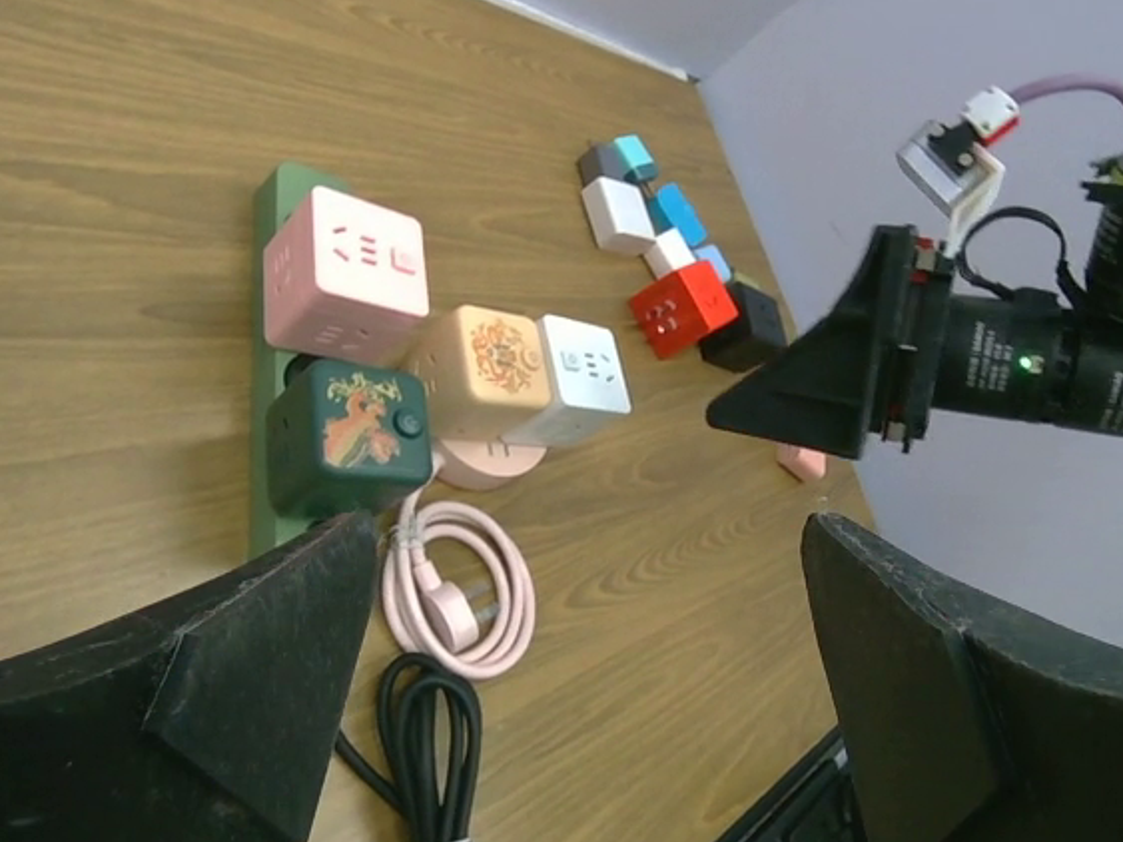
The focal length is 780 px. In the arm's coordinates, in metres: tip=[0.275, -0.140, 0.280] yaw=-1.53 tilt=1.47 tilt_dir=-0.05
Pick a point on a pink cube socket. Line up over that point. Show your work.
Pink cube socket: at (346, 280)
Going straight down, the gripper lands at: (157, 731)
Gap right in the picture ≈ 0.002 m
Gap up in the picture ≈ 0.186 m
Picture right, in the arm's axes = (cos(yaw), sin(yaw)) = (cos(-1.53), sin(-1.53)) = (0.041, -0.999)
Picture up, in the arm's axes = (-sin(yaw), cos(yaw)) = (0.999, 0.041)
Move = gap right × picture right + gap up × picture up = 0.002 × (0.041, -0.999) + 0.186 × (0.999, 0.041) = (0.186, 0.006) m
Target = tip + move = (0.275, -0.140) + (0.186, 0.006) = (0.461, -0.134) m
Distance to move = √(0.186² + 0.006²) = 0.186 m
Lined up before the move (within 0.02 m)? 0.186 ≥ 0.02, so no
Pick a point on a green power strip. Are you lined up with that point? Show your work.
Green power strip: at (292, 180)
Going straight down, the gripper lands at: (157, 731)
Gap right in the picture ≈ -0.022 m, after correcting for the viewing angle (in raw pixels, the point is right of the landing spot)
Gap up in the picture ≈ 0.282 m
Picture right, in the arm's axes = (cos(yaw), sin(yaw)) = (cos(-1.53), sin(-1.53)) = (0.041, -0.999)
Picture up, in the arm's axes = (-sin(yaw), cos(yaw)) = (0.999, 0.041)
Move = gap right × picture right + gap up × picture up = -0.022 × (0.041, -0.999) + 0.282 × (0.999, 0.041) = (0.281, 0.034) m
Target = tip + move = (0.275, -0.140) + (0.281, 0.034) = (0.556, -0.106) m
Distance to move = √(0.281² + 0.034²) = 0.283 m
Lined up (within 0.02 m)? 0.283 ≥ 0.02, so no
